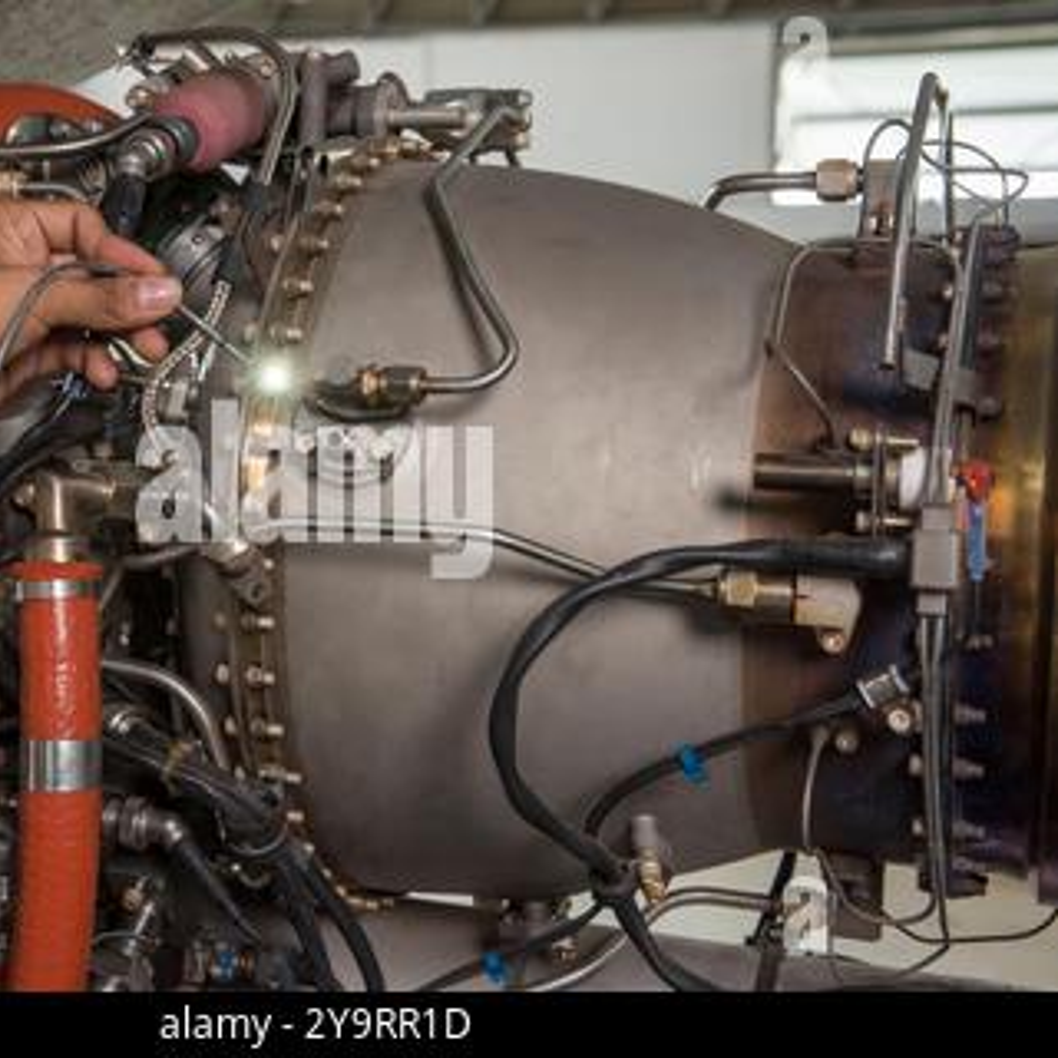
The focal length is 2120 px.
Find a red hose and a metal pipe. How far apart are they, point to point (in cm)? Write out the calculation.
Red hose: at (57, 778), depth ~ 115.4 cm
Metal pipe: at (907, 216), depth ~ 110.4 cm
Difference in the image plane ~ 53.9 cm
Depth difference = 115.4 - 110.4 = 5.0 cm
Straight-line distance = sqrt(difference in the image plane**2 + depth difference**2) = sqrt(53.9**2 + 5.0**2) = 54.1 cm
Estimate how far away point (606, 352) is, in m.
1.180
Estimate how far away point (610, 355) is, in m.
1.179
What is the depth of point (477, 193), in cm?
128.1
